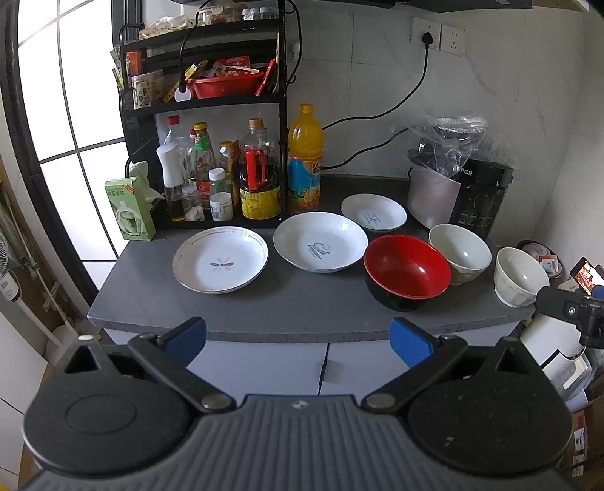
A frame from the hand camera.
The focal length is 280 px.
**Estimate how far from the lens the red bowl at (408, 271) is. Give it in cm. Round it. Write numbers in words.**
fifty-four centimetres

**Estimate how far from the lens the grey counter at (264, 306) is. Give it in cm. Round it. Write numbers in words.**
fifty-one centimetres

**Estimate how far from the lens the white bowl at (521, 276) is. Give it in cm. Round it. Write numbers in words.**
fifty-two centimetres

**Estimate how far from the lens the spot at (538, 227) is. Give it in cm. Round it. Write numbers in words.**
ninety-five centimetres

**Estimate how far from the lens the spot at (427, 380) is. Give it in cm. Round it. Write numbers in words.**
seven centimetres

